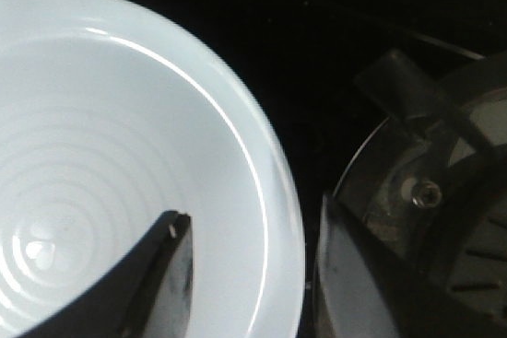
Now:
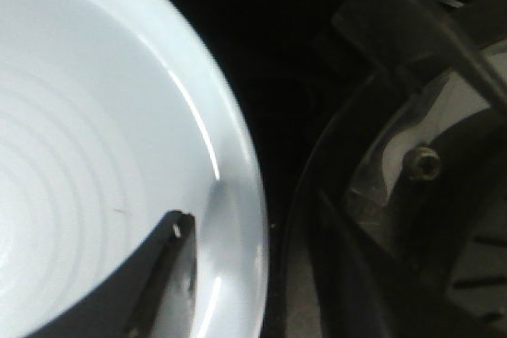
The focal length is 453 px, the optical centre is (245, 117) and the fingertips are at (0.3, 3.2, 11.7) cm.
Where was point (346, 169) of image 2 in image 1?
[366, 198]
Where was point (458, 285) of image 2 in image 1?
[456, 288]
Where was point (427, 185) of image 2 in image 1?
[432, 212]
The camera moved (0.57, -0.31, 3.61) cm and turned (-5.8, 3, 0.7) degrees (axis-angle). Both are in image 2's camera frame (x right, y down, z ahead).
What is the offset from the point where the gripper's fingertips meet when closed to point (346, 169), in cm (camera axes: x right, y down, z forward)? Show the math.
Same point in image 1: (366, 198)
Lens distortion: small
Without the rotation = (366, 198) rotated by (5.8, -3, -0.7) degrees = (340, 149)
Disparity in y = 149 - 169 = -20 px
Pixels from centre = 149 - 117 = 32 px
Depth = (focal length * move down - pixels from centre * move ahead) / disparity = (453 * (-0.31) - 32 * 3.61) / (-20) = (-140.43 - 115.52) / (-20) = -255.95 / (-20) = 12.8 cm
Right of the camera = (x - centre x) * depth / focal length = (346 - 245) * 12.8 / 453 = 2.9 cm
Down from the camera = (y - centre y) * depth / focal length = (169 - 117) * 12.8 / 453 = 1.5 cm
From the fingertips = (right, down, depth) - fingertips = (2.9, 1.5, 12.8) - (0.3, 3.2, 11.7) = (2.6, -1.7, 1.1) cm
Between the fingers? no
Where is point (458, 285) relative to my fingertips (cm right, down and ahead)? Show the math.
Same point in image 1: (456, 288)
Lens distortion: small
Without the rotation = (456, 288) rotated by (5.8, -3, -0.7) degrees = (423, 232)
Disparity in y = 232 - 285 = -53 px
Pixels from centre = 232 - 117 = 115 px
Depth = (focal length * move down - pixels from centre * move ahead) / disparity = (453 * (-0.31) - 115 * 3.61) / (-53) = (-140.43 - 415.15) / (-53) = -555.58 / (-53) = 10.5 cm
Right of the camera = (x - centre x) * depth / focal length = (458 - 245) * 10.5 / 453 = 4.9 cm
Down from the camera = (y - centre y) * depth / focal length = (285 - 117) * 10.5 / 453 = 3.9 cm
From the fingertips = (right, down, depth) - fingertips = (4.9, 3.9, 10.5) - (0.3, 3.2, 11.7) = (4.6, 0.7, -1.2) cm
Between the fingers? maybe
